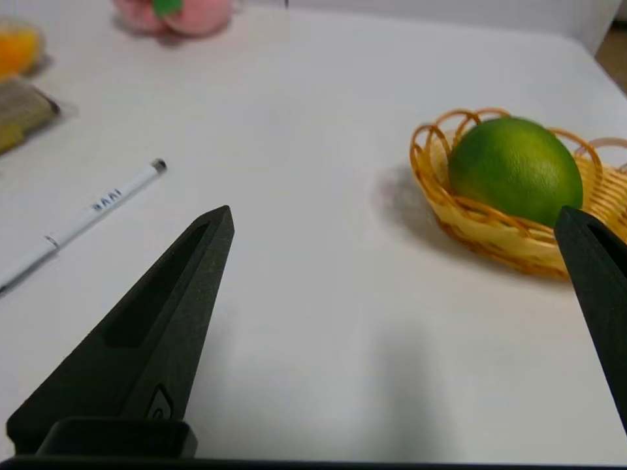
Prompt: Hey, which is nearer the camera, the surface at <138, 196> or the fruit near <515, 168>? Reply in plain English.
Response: The fruit near <515, 168> is closer.

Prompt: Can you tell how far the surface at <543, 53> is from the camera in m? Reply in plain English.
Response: It's roughly 0.501 m from the lens.

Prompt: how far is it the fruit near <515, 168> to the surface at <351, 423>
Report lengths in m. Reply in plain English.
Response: It's about 0.160 m.

